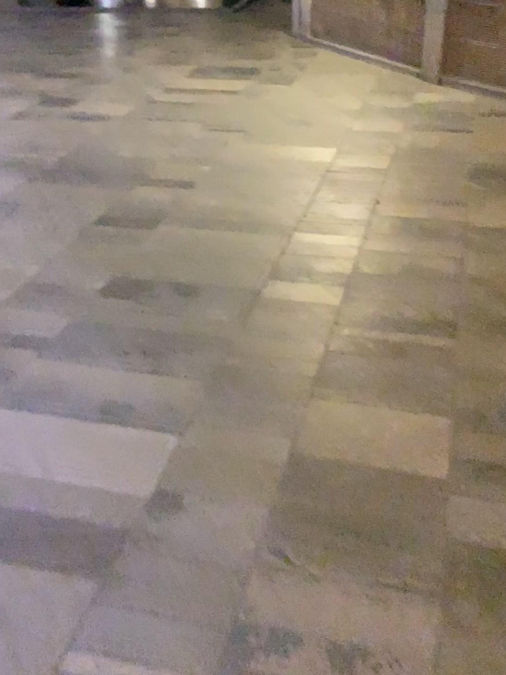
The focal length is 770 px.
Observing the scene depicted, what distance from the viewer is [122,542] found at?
179 centimetres

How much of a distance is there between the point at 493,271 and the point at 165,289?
123 centimetres

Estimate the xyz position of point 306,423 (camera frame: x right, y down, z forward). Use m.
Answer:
(0.15, 0.24, 2.14)

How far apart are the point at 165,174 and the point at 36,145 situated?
3.26 feet

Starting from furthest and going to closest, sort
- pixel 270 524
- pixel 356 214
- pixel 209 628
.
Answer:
pixel 356 214, pixel 270 524, pixel 209 628

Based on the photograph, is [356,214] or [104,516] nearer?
[104,516]

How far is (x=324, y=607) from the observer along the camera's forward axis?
5.30 feet

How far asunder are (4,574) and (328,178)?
2.62 m

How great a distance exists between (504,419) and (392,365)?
1.25 feet

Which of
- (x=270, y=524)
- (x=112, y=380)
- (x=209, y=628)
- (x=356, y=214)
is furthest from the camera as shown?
(x=356, y=214)

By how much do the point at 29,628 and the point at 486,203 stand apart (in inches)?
107

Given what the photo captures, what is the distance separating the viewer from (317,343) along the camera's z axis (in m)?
2.49

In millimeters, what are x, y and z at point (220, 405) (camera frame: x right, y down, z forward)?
(-95, 195, 2226)

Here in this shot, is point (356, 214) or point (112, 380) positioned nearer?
point (112, 380)

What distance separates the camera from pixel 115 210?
350 cm

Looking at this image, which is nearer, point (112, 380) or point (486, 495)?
point (486, 495)

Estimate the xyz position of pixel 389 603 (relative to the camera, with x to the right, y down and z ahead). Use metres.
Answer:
(0.28, 0.55, 1.62)

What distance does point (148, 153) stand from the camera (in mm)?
4194

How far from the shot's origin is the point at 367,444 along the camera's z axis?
6.74 feet

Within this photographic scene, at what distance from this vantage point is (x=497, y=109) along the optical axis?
4.79 metres

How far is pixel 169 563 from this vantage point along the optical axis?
1.72 m

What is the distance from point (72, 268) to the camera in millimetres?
2999

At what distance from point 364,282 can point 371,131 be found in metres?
1.91
